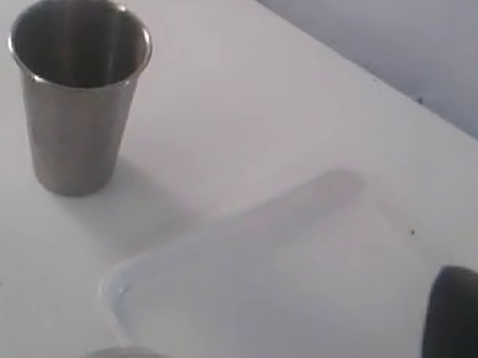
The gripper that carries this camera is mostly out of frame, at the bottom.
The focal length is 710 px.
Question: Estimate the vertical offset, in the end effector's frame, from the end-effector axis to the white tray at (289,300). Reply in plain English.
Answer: It's 19.2 cm down.

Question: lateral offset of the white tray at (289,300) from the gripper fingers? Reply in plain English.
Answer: Probably 9.4 cm right.

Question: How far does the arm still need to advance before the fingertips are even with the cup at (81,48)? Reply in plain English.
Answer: I'd say 37.3 cm.

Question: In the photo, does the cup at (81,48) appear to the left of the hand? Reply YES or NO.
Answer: YES.

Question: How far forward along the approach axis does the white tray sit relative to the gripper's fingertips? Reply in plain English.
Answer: It's 30.8 cm.

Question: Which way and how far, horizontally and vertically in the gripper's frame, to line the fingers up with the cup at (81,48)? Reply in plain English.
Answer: Go 4.5 cm left and 3.4 cm down.

